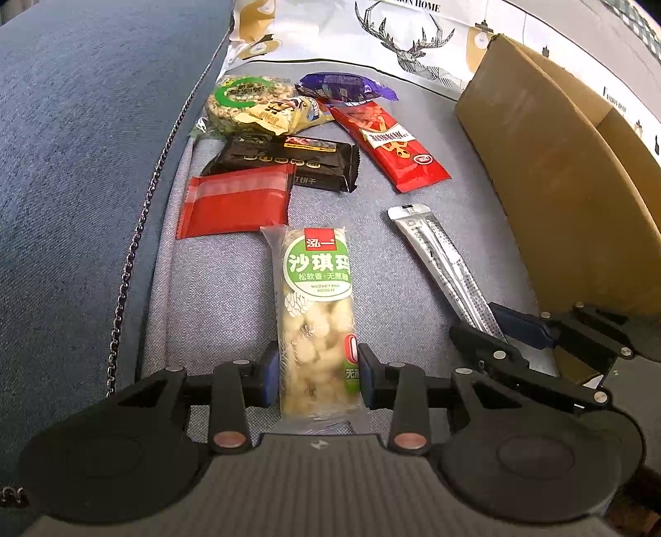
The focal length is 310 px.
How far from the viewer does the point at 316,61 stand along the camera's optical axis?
31.2 centimetres

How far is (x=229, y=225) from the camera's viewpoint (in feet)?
0.641

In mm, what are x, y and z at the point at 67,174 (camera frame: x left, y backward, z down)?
(96, -82, -39)

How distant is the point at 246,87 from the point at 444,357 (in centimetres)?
28.3

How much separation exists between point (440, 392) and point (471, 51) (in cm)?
59.4

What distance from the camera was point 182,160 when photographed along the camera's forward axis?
218mm

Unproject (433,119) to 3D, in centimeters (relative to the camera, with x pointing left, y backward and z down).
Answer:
(-12.9, -30.5, -18.1)

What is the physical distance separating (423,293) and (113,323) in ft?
0.610

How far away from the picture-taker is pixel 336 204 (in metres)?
0.224

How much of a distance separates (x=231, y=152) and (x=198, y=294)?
11.3 centimetres

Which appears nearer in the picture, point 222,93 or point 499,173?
point 222,93

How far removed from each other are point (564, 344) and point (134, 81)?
292mm

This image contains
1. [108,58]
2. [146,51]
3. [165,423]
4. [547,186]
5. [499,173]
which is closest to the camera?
[165,423]

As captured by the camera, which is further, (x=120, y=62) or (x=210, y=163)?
(x=210, y=163)

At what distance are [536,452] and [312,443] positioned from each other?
5.1 cm

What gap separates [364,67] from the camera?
0.319m

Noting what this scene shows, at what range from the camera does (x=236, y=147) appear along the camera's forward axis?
0.219m

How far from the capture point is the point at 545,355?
0.195 m

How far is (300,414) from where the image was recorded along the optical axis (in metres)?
0.130

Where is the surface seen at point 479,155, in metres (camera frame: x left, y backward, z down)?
(-0.175, -0.292, -0.134)

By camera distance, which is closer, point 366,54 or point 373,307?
point 373,307

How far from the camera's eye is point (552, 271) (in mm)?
204

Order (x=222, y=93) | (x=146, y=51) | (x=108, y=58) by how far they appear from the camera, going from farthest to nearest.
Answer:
1. (x=222, y=93)
2. (x=146, y=51)
3. (x=108, y=58)
